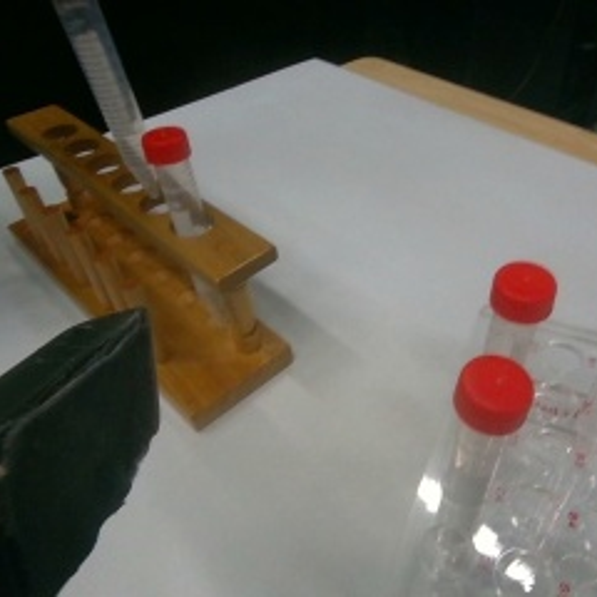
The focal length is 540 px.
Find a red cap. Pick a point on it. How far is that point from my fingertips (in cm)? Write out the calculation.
Where the fingertips would meet: at (407, 329), depth ≈ 11.2 cm
Red cap: at (496, 386), depth ≈ 14.7 cm
Ahead = object depth − fingertip depth = 14.7 − 11.2 = 3.5 cm
Right of the fingertips ≈ 2.7 cm
Down from the fingertips ≈ 1.8 cm
Total distance = √(ahead² + right² + down²) = √(3.5² + 2.7² + 1.8²) = 4.8 cm
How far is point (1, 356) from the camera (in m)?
0.321
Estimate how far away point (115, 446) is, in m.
0.071
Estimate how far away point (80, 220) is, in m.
0.397
